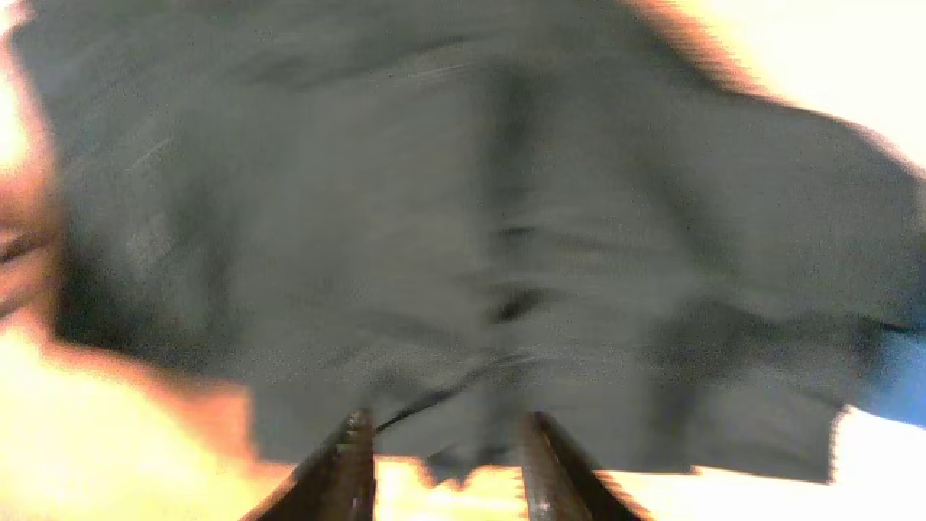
The straight-line distance between the gripper tips and the dark garment at pixel x=431, y=201 is 189 mm.
